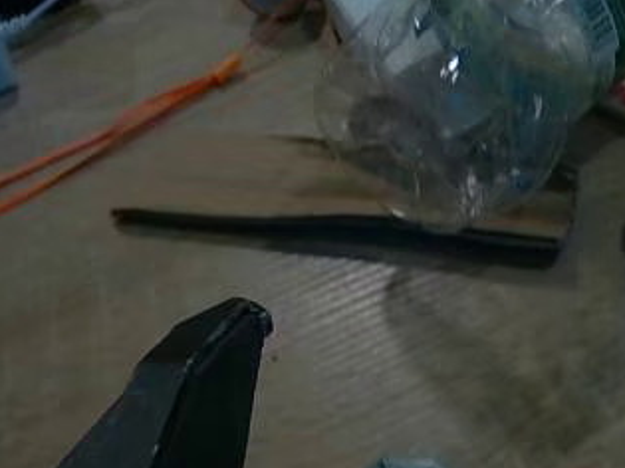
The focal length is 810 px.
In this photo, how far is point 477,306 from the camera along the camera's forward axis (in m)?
0.257

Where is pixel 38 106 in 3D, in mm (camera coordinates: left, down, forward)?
(118, -57, 385)

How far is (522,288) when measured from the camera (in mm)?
258

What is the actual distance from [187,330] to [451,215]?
15.5 centimetres

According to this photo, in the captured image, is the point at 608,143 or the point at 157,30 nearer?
the point at 608,143

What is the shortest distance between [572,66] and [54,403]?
187 mm

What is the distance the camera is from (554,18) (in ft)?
0.757

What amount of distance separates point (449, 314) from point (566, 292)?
0.124 ft

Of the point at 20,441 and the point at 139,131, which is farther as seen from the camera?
the point at 139,131

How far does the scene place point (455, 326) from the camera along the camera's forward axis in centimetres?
25.3

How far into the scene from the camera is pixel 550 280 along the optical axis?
258 millimetres

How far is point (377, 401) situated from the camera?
9.49 inches

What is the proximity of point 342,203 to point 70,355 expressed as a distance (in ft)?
0.330

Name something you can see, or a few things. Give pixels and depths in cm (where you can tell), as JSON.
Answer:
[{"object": "crushed clear plastic bottle", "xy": [540, 44]}, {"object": "black strip", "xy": [344, 229], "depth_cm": 29.3}, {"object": "orange cord", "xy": [64, 161]}]

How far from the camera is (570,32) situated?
231 millimetres

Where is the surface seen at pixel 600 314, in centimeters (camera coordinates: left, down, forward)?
(-8.9, 2.5, 24.4)

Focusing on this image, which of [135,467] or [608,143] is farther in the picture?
[608,143]

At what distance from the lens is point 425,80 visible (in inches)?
9.17
